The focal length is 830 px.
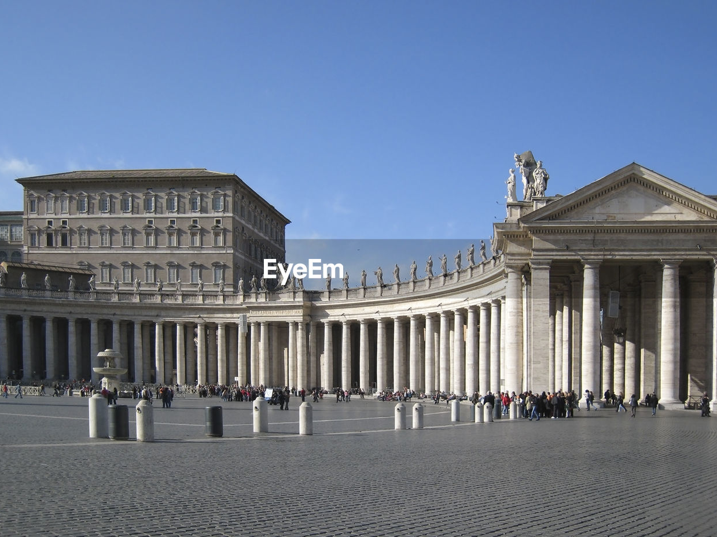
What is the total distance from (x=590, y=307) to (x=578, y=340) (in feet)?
18.9

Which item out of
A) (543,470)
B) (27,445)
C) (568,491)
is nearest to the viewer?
(568,491)

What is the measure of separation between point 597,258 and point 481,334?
19.9m

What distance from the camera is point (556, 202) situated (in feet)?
154

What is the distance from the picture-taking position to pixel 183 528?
12794mm

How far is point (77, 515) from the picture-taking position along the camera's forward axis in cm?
1363

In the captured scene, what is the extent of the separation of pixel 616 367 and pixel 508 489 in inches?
1691

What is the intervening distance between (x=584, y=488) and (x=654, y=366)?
37.5m

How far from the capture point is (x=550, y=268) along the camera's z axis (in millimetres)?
47636

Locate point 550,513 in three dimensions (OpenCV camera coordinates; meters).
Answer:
(3.32, 4.25, 14.38)

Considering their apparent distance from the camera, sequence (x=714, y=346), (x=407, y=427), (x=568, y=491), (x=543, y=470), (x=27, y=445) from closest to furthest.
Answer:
1. (x=568, y=491)
2. (x=543, y=470)
3. (x=27, y=445)
4. (x=407, y=427)
5. (x=714, y=346)

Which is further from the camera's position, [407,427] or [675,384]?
[675,384]

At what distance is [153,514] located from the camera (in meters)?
13.8

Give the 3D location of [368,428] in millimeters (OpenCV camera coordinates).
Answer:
(417, 6790, 35127)

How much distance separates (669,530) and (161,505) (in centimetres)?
857

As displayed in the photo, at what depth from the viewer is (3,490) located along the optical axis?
16.0 m

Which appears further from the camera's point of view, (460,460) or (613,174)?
(613,174)

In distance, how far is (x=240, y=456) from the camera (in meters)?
22.8

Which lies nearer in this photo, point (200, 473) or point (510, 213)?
point (200, 473)

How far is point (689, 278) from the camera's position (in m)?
50.6

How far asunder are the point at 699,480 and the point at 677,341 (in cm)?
3006

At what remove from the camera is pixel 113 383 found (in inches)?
2659

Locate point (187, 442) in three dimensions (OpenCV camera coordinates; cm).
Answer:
(-560, 570, 2710)
